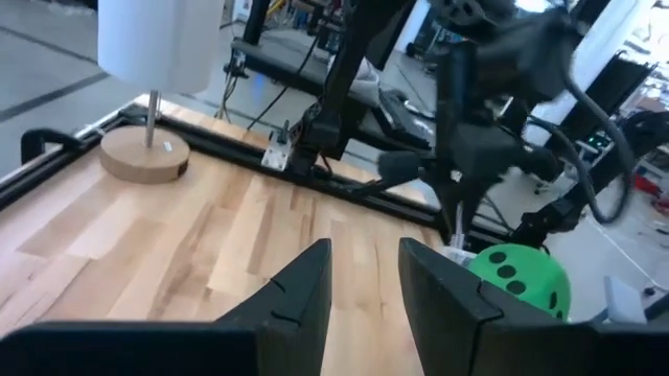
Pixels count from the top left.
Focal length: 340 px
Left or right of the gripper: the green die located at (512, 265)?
Right.
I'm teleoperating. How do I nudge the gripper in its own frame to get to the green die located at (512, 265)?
Right: 0.162 m, down: 0.127 m and forward: 0.190 m.
